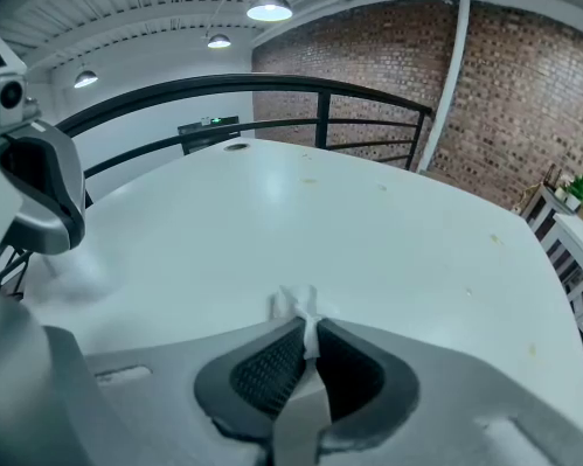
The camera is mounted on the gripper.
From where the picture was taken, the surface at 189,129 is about 181.6 in away.
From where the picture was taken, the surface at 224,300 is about 4.9 in away.
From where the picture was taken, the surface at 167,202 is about 9.2 in away.
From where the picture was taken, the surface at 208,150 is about 16.6 in away.
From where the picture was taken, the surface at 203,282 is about 5.4 in away.
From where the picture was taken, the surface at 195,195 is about 9.6 in away.
